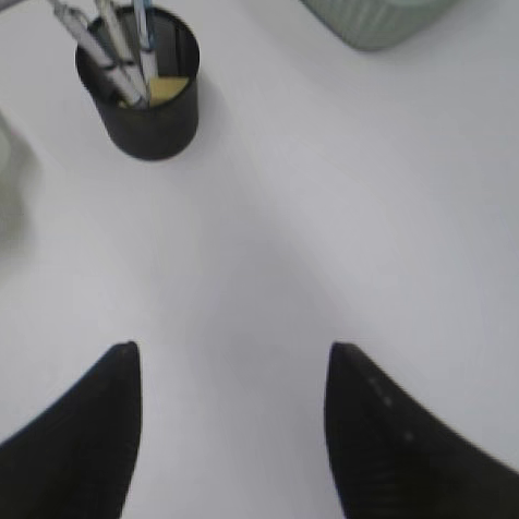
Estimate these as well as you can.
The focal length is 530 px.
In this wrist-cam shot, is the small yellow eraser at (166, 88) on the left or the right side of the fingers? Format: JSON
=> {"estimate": "left"}
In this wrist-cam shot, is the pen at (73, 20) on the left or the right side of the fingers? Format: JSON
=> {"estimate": "left"}
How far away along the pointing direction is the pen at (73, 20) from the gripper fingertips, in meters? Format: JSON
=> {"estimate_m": 0.265}
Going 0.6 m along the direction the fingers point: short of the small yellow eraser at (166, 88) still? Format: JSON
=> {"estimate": false}
